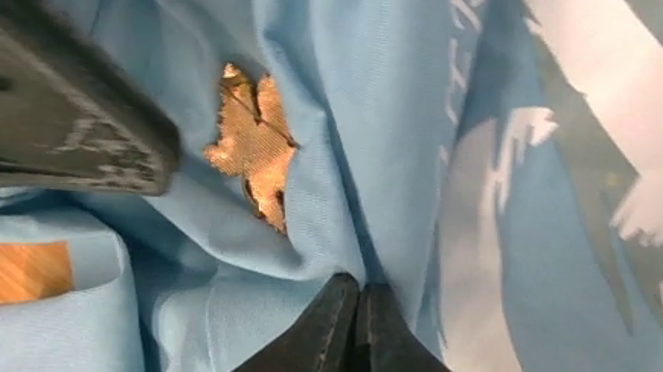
If the garment at x=355, y=2 were picked up and set down at the brooch at x=253, y=147, it would have traveled across the image to the left.
In image terms, the vertical direction the garment at x=355, y=2 must move to reach the brooch at x=253, y=147 is down.
